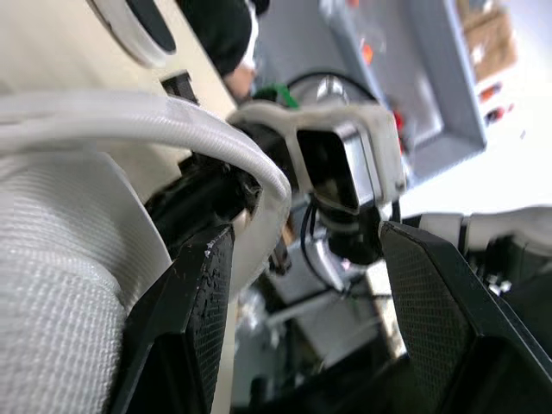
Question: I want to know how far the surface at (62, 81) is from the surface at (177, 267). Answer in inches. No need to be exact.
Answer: 7

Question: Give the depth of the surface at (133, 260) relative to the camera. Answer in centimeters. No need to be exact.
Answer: 10

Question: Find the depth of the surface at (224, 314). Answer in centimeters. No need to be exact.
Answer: 9

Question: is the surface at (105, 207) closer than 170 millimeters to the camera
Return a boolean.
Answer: True

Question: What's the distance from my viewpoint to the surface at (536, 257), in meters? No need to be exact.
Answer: 0.28

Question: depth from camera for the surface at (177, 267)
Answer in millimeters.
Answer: 70

